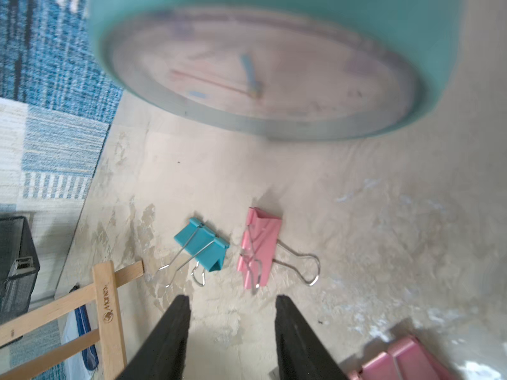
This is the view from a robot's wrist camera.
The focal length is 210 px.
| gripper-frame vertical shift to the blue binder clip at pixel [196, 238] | down 4.2 centimeters |
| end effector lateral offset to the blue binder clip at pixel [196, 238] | left 3.5 centimeters |
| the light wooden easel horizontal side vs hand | left |
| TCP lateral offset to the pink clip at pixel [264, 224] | right 2.2 centimeters |
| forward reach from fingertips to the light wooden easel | 10.5 centimeters |
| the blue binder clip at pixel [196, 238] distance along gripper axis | 9.9 centimeters |
